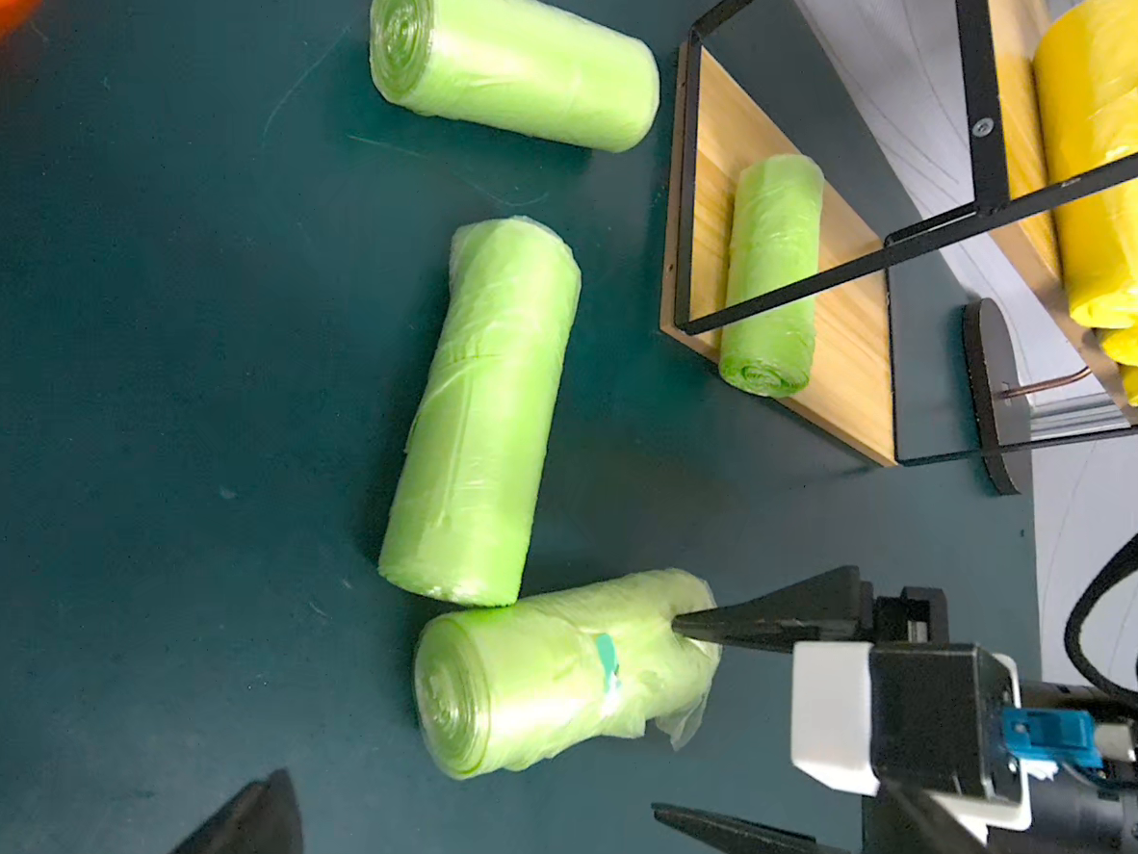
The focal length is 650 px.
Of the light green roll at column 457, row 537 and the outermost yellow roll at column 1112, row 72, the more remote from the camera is the outermost yellow roll.
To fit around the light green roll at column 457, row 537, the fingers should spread 4.8 cm.
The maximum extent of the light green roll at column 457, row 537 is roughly 14.2 cm.
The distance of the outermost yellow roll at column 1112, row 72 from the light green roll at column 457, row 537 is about 32.2 cm.
